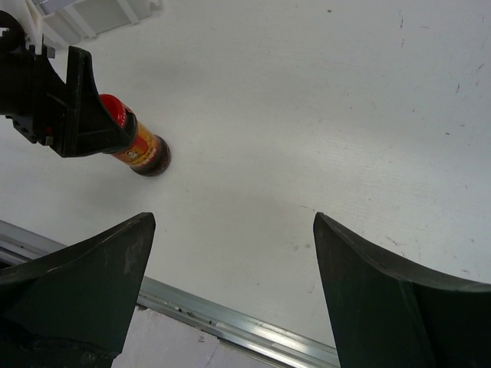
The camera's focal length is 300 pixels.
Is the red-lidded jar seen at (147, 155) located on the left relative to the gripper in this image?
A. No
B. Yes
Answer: B
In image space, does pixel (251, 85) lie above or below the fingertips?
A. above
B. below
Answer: A
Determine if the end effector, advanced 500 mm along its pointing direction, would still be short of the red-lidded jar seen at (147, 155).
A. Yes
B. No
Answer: B
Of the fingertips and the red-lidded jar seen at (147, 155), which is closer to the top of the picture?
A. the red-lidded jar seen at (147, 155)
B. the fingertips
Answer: A
